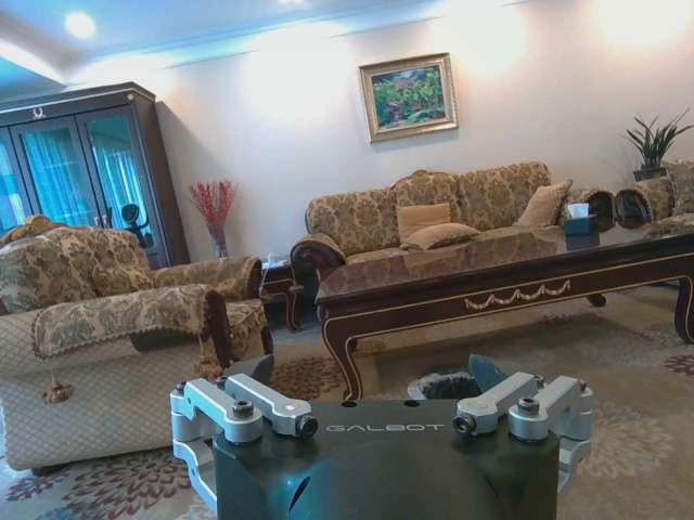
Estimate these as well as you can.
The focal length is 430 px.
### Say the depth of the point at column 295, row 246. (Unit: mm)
~2999 millimetres

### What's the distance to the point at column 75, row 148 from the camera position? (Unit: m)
~3.387 metres

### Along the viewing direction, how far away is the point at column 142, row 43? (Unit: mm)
~3611 millimetres

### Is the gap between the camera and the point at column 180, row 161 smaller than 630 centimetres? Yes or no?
yes

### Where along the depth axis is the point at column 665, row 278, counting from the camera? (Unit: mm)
~1822 millimetres

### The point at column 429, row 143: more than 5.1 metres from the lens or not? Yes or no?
no

